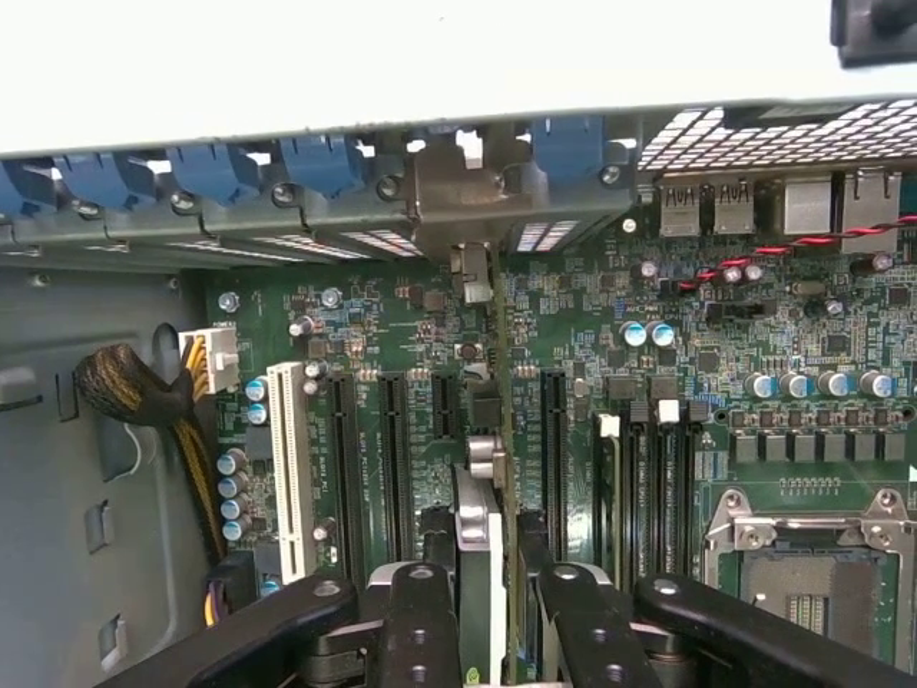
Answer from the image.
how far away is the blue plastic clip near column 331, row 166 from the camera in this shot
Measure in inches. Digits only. 3.7
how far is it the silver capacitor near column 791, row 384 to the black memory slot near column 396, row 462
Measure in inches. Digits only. 5.8
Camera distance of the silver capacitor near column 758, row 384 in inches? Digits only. 7.9
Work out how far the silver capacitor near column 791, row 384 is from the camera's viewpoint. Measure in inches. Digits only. 7.9
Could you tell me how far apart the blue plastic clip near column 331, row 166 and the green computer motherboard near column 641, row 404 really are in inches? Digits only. 5.6
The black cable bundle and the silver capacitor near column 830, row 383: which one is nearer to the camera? black cable bundle
